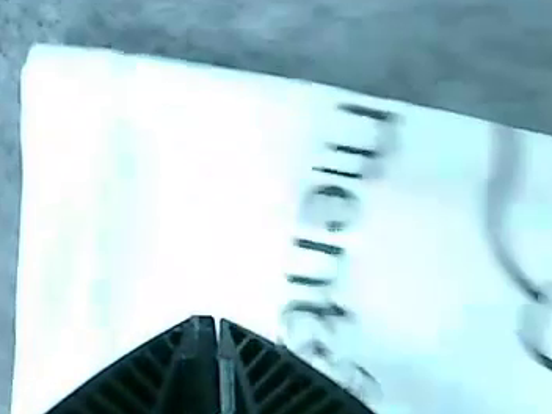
What depth does the camera see the white shirt at 154,214 at? Round it. -> approx. 6 inches
How far would I have to move to get from the white shirt at 154,214 to the spot at 364,350 in a straight line? Round it. -> approx. 2 inches
Could you estimate how far the spot at 464,156 is from the camera? Round it. -> approx. 6 inches
Find the distance between the spot at 364,350 and the camera. Round it. -> approx. 6 inches
Estimate the true distance between the spot at 90,344 and the spot at 485,248. Round it. -> approx. 3 inches
Estimate how far from the lens the spot at 485,248 is. Round it. -> approx. 6 inches
